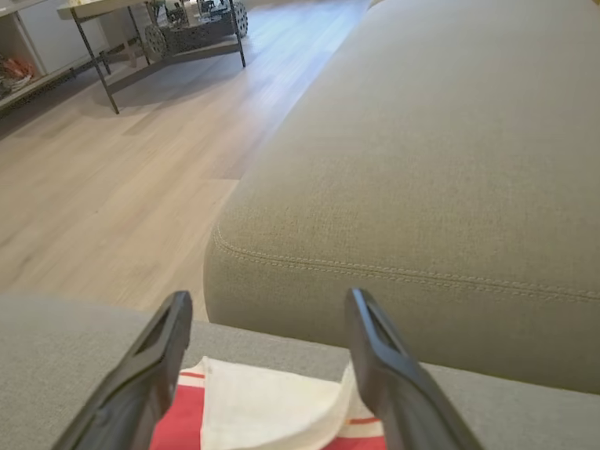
> Is it the case that the surface at 284,192 is closer to the camera than the folded-back white sleeve at 270,418?
A: Yes B: No
B: No
> Let me know the depth of the surface at 153,173.
A: 47 in B: 23 in
A: 47 in
> i need the depth for the surface at 547,367
A: 7 in B: 13 in C: 2 in D: 4 in
B: 13 in
> How far do you reckon the folded-back white sleeve at 270,418 is from the surface at 472,393?
A: 15 in B: 5 in C: 3 in D: 9 in
B: 5 in
> checking depth order, the surface at 472,393 or the surface at 438,169 nearer the camera?
A: the surface at 472,393 B: the surface at 438,169
A: the surface at 472,393
> Distance from the surface at 438,169 to the surface at 32,140?
A: 43 in B: 69 in C: 111 in D: 27 in
B: 69 in
